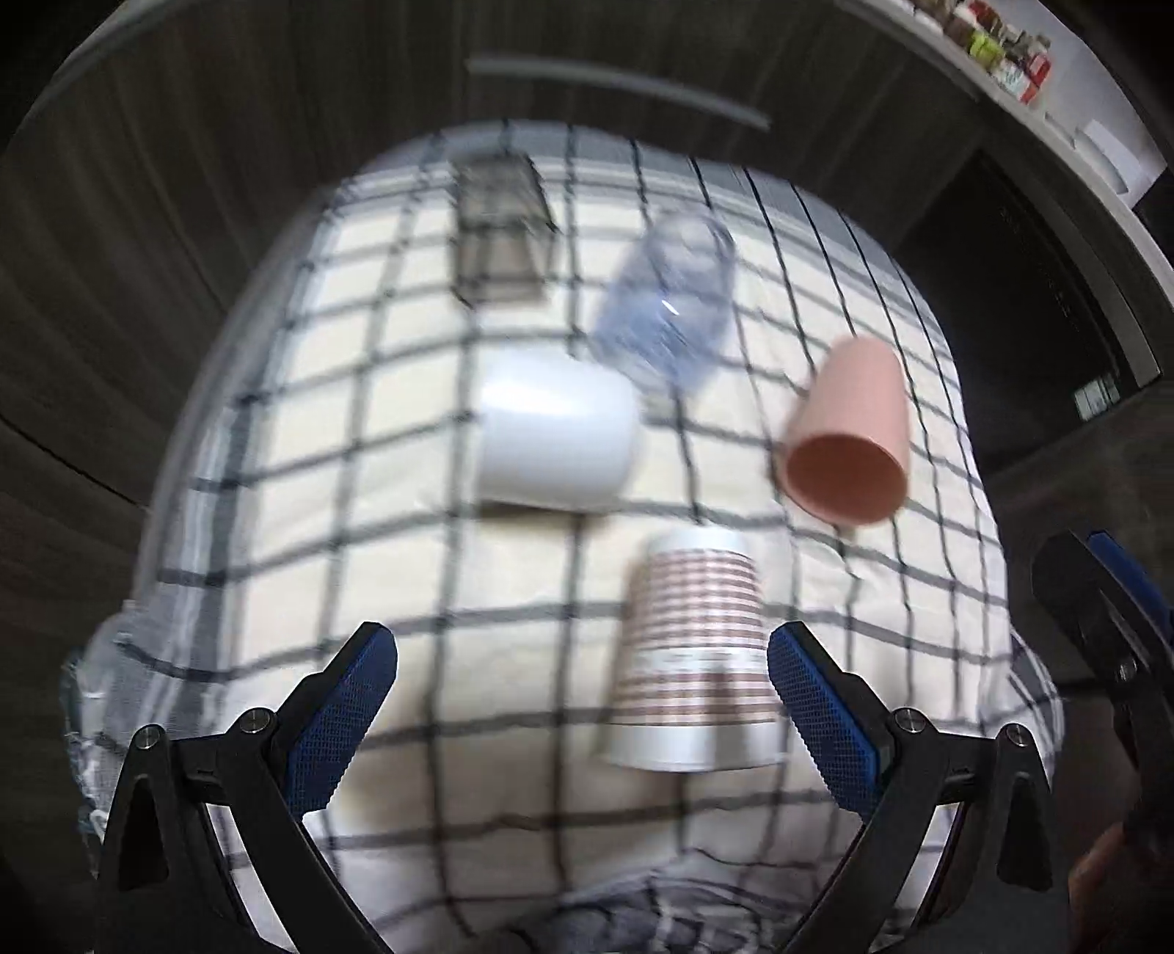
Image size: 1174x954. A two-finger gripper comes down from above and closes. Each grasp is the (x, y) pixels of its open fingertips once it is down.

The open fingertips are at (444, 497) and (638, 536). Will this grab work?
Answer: No

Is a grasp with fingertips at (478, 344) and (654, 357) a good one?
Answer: No

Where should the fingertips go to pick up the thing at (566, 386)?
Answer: [[460, 428], [655, 451]]

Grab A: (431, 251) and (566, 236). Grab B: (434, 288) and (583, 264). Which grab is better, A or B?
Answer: A

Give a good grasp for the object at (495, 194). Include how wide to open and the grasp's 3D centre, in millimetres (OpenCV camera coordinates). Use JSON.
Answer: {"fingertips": [[437, 227], [555, 219]], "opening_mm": 76, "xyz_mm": [-54, -175, 244]}

